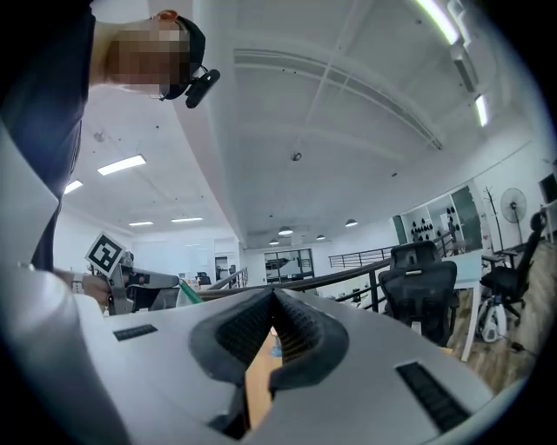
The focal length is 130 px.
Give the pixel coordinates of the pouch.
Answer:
[189,295]

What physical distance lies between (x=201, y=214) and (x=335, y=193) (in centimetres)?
528.7

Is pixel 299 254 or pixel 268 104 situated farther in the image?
pixel 299 254

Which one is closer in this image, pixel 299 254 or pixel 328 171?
pixel 328 171

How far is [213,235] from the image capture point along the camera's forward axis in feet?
17.369

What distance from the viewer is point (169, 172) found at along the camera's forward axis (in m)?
2.753

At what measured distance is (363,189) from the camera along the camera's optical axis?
4.193 metres

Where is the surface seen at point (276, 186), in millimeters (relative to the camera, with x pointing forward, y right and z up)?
(3875, 7, 1151)

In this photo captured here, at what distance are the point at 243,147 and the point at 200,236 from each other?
4270mm

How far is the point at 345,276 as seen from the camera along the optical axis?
101.6 cm

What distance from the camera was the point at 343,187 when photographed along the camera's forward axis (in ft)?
13.543

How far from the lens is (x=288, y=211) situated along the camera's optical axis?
5.204 meters

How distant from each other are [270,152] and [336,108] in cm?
156.5

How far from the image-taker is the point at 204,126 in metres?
0.779

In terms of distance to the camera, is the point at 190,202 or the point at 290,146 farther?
the point at 190,202

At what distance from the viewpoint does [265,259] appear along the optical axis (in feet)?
23.337

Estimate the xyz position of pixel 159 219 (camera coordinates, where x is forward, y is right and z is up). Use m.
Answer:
(4.743, -5.182, 0.228)

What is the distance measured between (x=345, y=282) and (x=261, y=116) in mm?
8614
